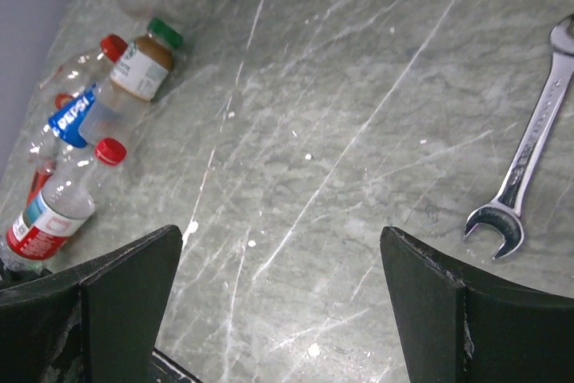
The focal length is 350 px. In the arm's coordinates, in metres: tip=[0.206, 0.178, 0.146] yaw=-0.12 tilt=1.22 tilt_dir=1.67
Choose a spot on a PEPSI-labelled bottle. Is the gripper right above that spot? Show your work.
PEPSI-labelled bottle: at (75, 118)
Spot straight below the gripper: (379, 259)
Offset right in the picture ≈ -0.372 m
Offset up in the picture ≈ 0.194 m
Picture right, in the arm's axes = (cos(yaw), sin(yaw)) = (cos(-0.12), sin(-0.12)) = (0.993, -0.120)
Picture up, in the arm's axes = (-sin(yaw), cos(yaw)) = (0.120, 0.993)
Move = offset right * picture right + offset up * picture up = -0.372 * (0.993, -0.120) + 0.194 * (0.120, 0.993) = (-0.346, 0.237) m
Target = tip + move = (0.206, 0.178) + (-0.346, 0.237) = (-0.140, 0.415) m
Distance to move = sqrt((-0.346)^2 + 0.237^2) = 0.419 m
Lined up (within 0.02 m)? 0.419 >= 0.02, so no
